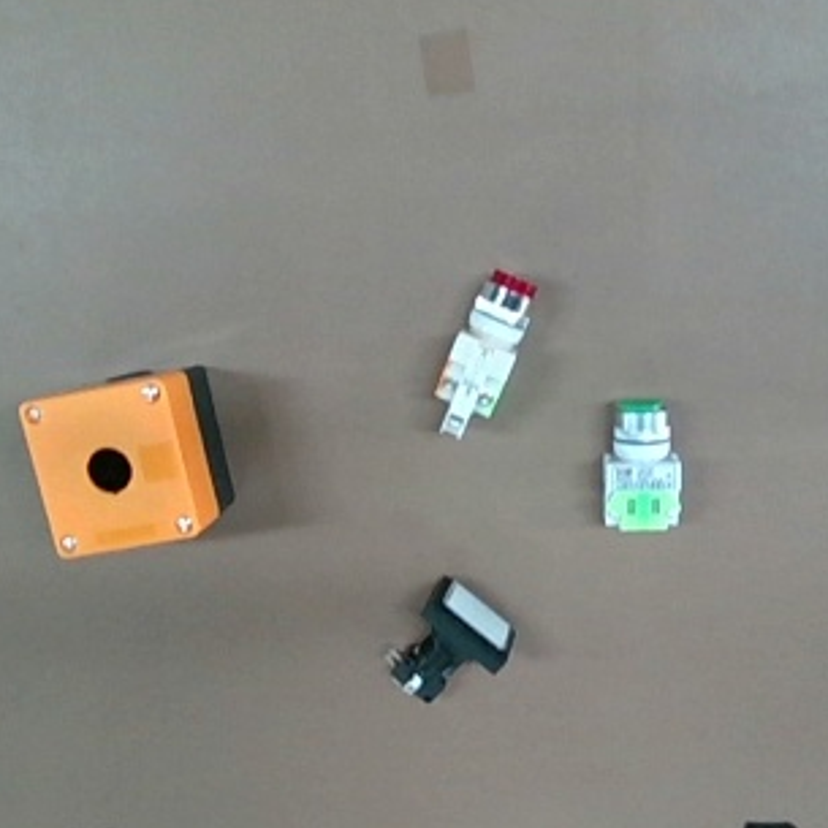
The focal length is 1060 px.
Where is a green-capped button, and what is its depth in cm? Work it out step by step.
Pixel: (639, 465)
Opposite edges: (643, 400), (643, 530)
Apparent size = 530 - 400 = 130 px
Real size ~ 6.5 cm
Distance = focal length * real size / apparent size = 1060 * 6.5 / 130 = 53.0 cm
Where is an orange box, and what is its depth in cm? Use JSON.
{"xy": [118, 465], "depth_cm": 50.3}
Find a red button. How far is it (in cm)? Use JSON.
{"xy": [484, 351], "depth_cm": 51.4}
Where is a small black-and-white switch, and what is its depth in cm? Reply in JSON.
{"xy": [452, 636], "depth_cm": 53.9}
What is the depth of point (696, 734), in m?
0.581
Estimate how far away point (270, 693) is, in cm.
58.3
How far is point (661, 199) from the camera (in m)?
0.525
